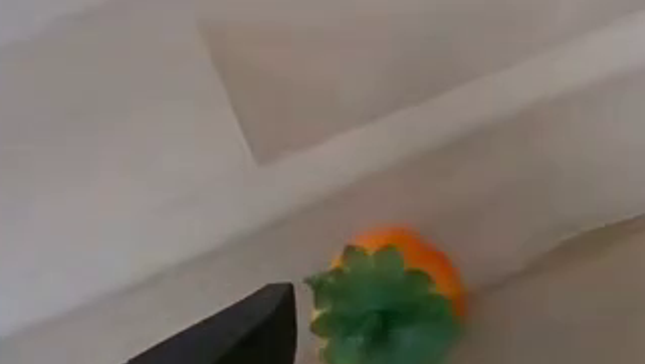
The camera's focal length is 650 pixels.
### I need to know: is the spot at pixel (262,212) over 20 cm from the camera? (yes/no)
no

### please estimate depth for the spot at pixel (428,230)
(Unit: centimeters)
15 cm

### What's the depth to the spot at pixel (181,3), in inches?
6 in

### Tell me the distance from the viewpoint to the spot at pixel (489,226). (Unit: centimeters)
15 cm

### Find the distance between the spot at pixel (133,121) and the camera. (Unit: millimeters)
163 mm

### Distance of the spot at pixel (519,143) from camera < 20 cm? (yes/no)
yes

